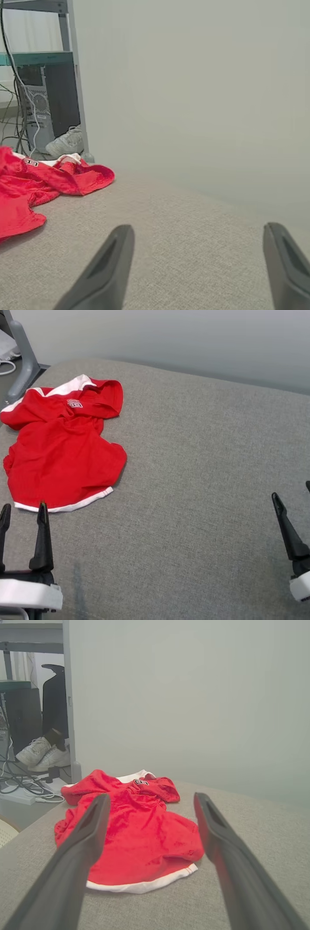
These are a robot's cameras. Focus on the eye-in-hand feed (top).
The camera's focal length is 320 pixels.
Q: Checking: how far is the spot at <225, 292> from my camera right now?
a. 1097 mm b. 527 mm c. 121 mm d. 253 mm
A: d. 253 mm
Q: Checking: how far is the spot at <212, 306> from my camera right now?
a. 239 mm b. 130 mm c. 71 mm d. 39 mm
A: a. 239 mm
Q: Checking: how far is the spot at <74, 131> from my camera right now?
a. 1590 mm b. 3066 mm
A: a. 1590 mm
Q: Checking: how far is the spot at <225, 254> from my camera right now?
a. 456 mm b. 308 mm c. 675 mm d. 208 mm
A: b. 308 mm
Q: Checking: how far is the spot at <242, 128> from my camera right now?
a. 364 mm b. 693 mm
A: b. 693 mm
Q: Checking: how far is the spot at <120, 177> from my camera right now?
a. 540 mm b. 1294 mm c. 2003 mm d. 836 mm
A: a. 540 mm
